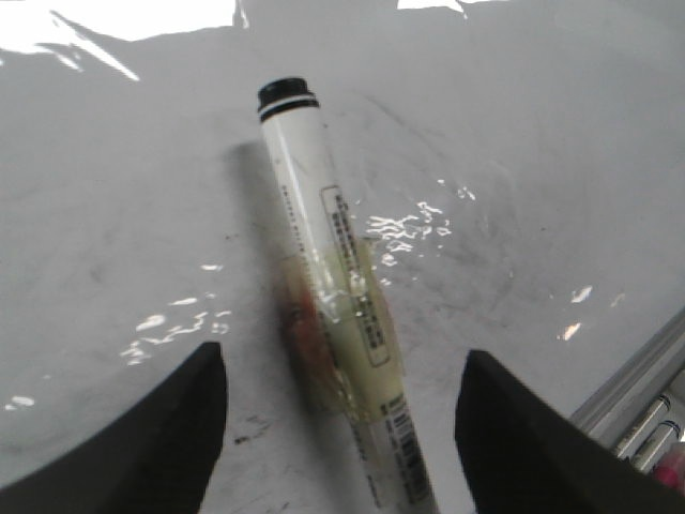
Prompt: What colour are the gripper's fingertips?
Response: Black

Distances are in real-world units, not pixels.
Prompt: Length of the straight line joining the spot at (470, 297) and the spot at (161, 32)? Round it.
Response: 0.13m or so.

Prompt: which one is more distant the marker @ (337, 289) or the spot at (161, 32)
Response: The spot at (161, 32) is further away.

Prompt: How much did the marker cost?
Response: Can't tell from the photo

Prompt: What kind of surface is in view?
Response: A shiny grey surface

Prompt: How far off is the marker @ (337, 289) from the spot @ (118, 214)? Round it.
Response: Best guess: 0.06m.

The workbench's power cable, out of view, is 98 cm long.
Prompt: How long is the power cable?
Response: 98 cm

